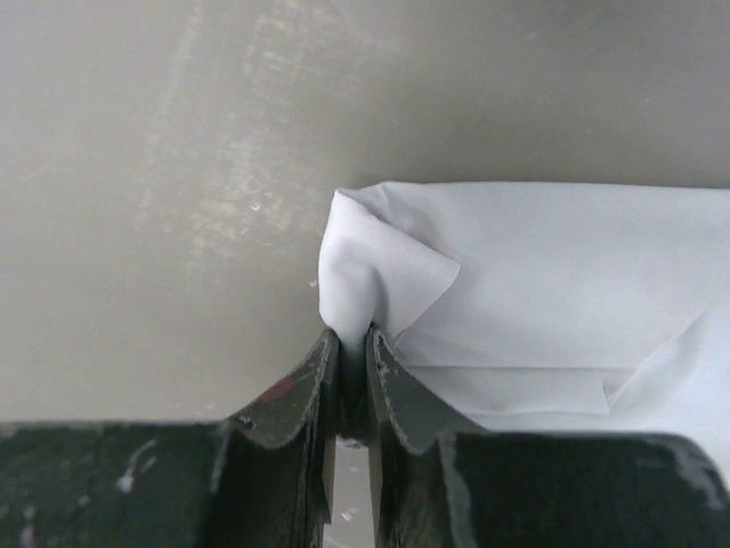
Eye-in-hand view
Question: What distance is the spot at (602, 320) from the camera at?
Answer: Its depth is about 15 cm.

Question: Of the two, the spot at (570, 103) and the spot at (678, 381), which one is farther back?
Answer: It's the spot at (678, 381).

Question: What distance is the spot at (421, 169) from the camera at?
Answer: I'd estimate 14 cm.

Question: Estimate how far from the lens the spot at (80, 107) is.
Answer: It's 13 cm away.

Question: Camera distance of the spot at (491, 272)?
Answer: That's 14 cm.

